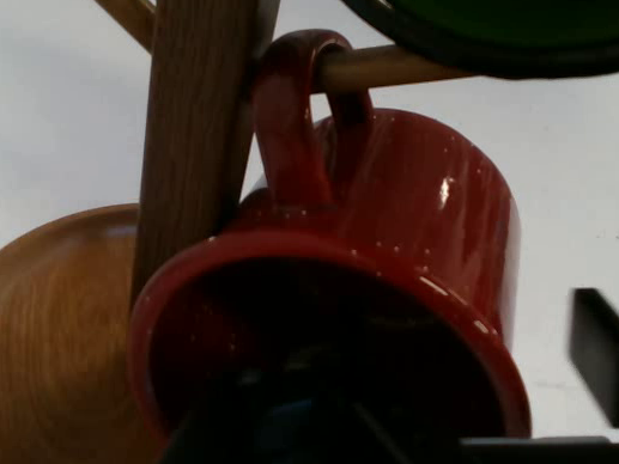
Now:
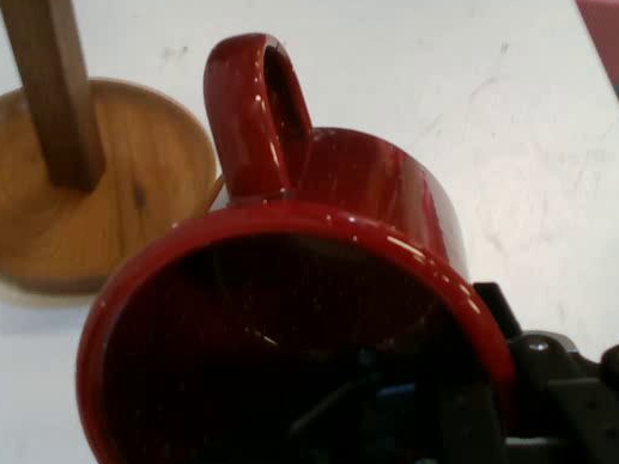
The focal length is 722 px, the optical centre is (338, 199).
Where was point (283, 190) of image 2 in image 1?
moved
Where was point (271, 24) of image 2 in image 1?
hidden
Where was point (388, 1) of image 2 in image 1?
[570, 177]
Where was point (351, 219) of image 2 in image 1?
moved
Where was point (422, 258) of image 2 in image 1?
moved
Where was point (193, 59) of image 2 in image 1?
hidden
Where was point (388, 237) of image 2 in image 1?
moved
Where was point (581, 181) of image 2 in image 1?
out of view
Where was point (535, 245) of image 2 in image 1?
out of view
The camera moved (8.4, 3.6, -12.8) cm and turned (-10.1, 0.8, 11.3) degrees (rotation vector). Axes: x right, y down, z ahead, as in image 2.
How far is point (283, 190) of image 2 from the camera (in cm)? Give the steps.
Same point in image 1: it moved, so can't triangulate
Estimated depth: about 14.1 cm
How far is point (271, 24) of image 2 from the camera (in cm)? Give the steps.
Same point in image 1: hidden, so can't triangulate
Estimated depth: about 52.9 cm
